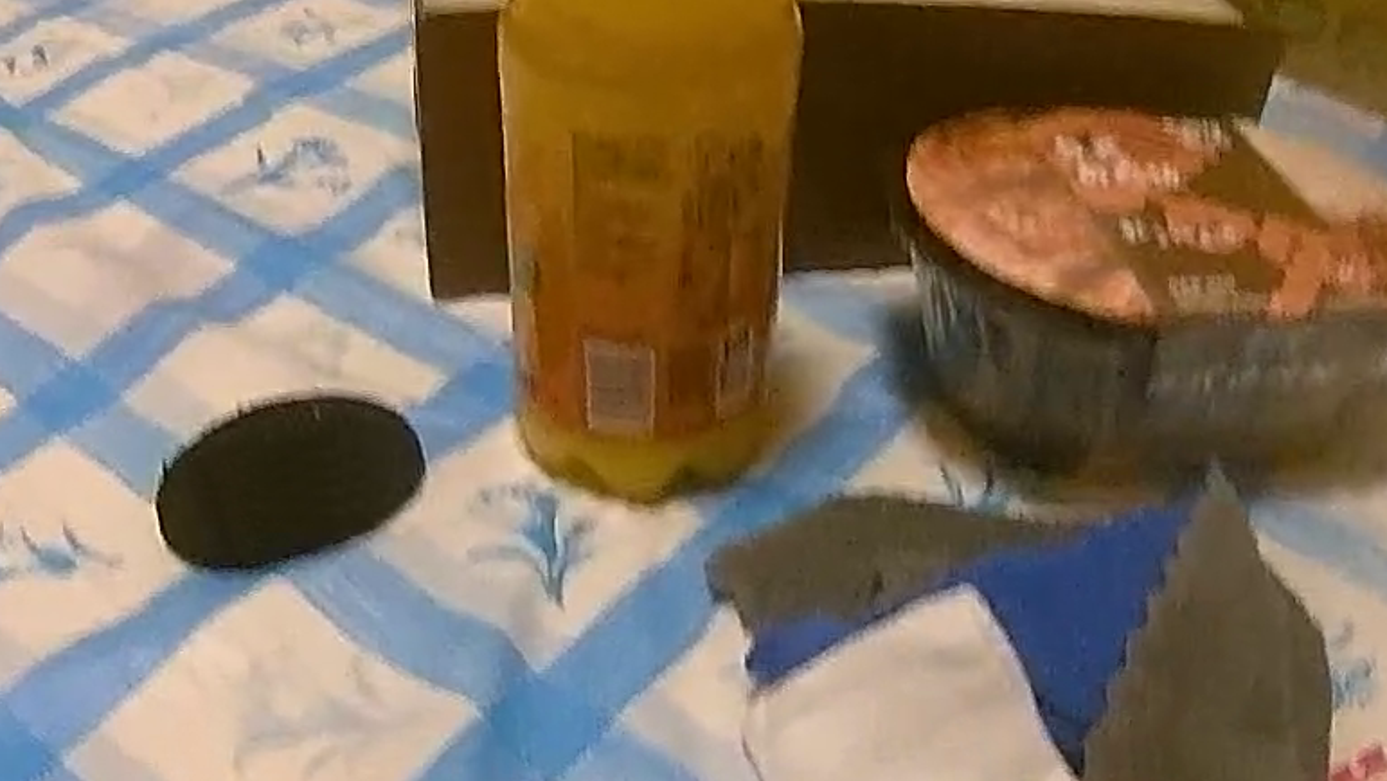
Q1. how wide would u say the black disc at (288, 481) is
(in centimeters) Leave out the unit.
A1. 9

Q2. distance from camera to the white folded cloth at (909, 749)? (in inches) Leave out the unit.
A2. 14

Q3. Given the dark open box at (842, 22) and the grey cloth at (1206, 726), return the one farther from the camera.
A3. dark open box

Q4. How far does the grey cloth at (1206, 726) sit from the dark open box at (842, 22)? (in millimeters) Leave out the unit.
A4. 269

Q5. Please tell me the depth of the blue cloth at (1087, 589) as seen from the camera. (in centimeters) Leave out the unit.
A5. 36

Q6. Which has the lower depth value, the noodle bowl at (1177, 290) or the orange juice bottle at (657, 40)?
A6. orange juice bottle

